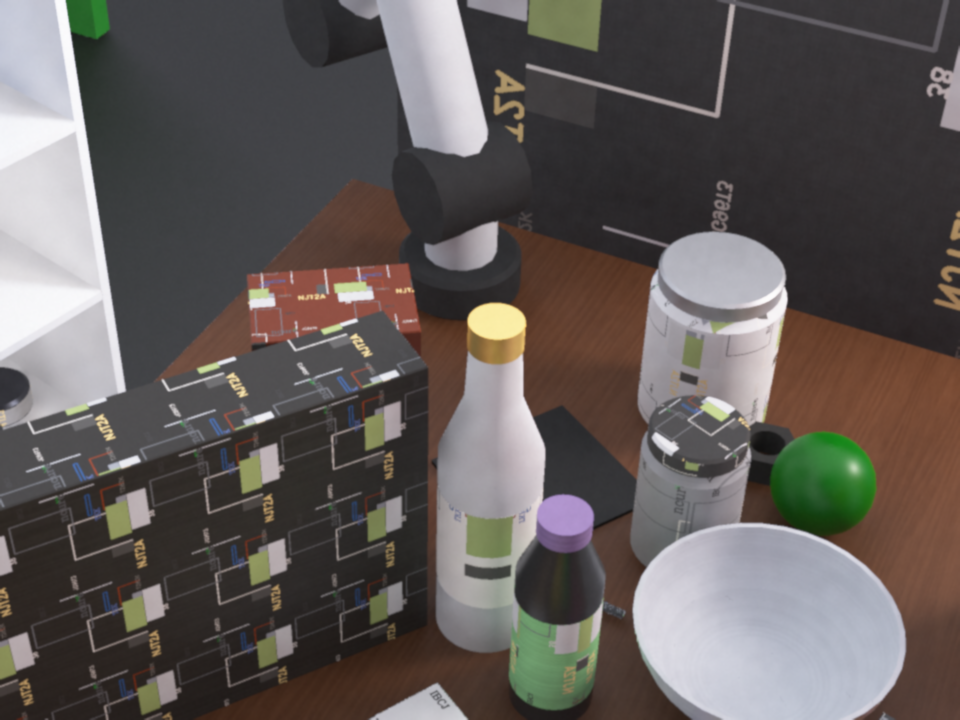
1. What is the direct line distance between the ball located at (823, 483) and the bowl located at (767, 627), in cm?
9.7 cm
2. what depth is the ball located at (823, 483) at
Answer in cm.
100.7 cm
3. Order the bottle located at (556, 614) and the jar located at (713, 324) by distance to the camera: which is closest?
The bottle
4. Camera distance of the bowl located at (767, 627), in cm?
98.4 cm
5. Can you tell how far the spot at pixel (234, 96) is from the camera, in cm?
266.1 cm
6. the depth at the spot at pixel (509, 540), in cm?
91.0 cm
7. nearer the camera? the spot at pixel (927, 101) or the spot at pixel (283, 56)
The spot at pixel (927, 101)
8. does the spot at pixel (942, 447) sit closer to the lens than the spot at pixel (284, 622) does
Return a boolean.
False
